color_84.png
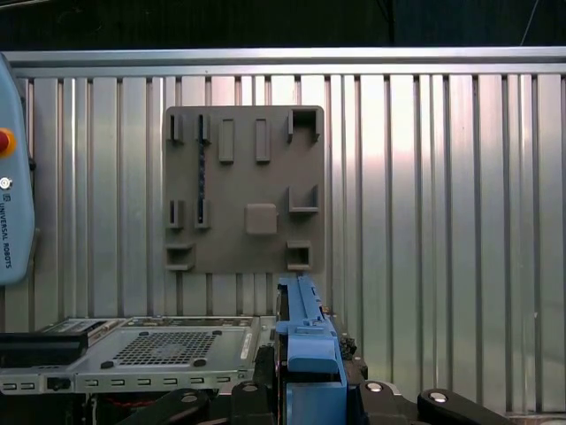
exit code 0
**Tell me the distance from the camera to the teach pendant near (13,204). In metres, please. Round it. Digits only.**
0.42

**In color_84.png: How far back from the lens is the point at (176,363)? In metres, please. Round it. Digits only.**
0.31

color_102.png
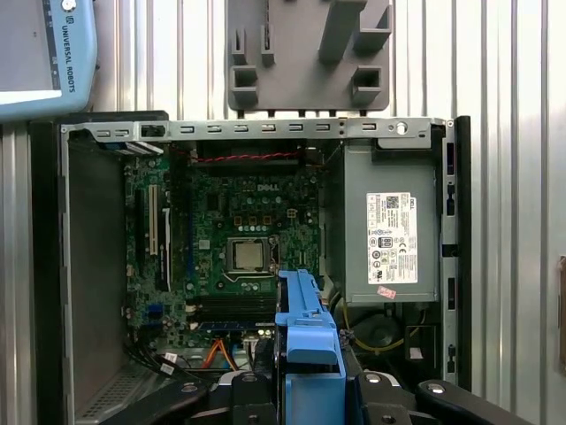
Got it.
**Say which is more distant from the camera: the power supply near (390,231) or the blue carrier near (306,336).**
power supply

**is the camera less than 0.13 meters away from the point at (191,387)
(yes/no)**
yes

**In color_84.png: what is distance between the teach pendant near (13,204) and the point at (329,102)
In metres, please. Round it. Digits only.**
0.41

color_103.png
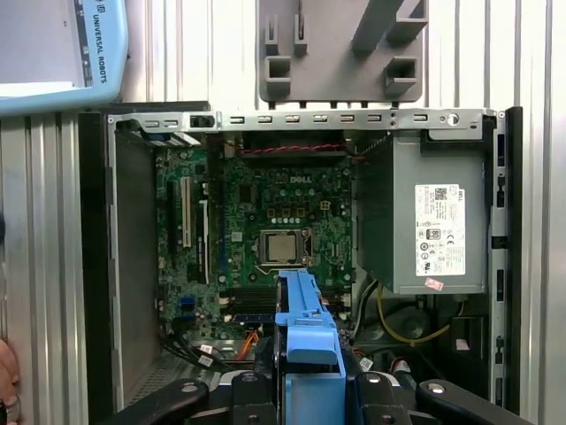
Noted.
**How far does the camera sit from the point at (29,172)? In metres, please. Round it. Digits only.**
0.45

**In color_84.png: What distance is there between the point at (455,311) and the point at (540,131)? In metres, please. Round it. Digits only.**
0.27

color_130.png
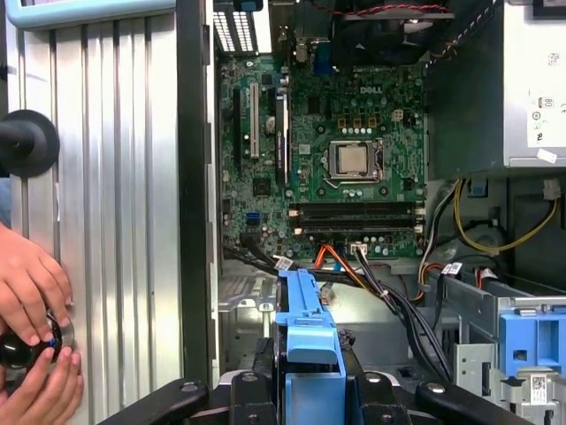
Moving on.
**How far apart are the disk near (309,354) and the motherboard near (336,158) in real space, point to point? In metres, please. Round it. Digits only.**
0.32

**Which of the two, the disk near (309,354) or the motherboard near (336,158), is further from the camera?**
motherboard

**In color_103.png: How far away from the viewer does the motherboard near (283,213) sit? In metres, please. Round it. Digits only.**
0.43

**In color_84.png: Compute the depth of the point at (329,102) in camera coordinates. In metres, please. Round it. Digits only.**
0.46

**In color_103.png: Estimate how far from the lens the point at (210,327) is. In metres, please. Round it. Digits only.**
0.44

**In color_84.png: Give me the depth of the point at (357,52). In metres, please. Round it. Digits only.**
0.46

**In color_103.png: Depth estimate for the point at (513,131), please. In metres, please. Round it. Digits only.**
0.28

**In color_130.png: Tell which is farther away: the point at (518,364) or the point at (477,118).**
point at (477,118)

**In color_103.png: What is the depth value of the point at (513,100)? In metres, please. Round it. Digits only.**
0.45

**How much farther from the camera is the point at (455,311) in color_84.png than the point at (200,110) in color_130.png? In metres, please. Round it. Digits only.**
0.20

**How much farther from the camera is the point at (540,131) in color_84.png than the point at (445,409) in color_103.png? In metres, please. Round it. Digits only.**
0.36

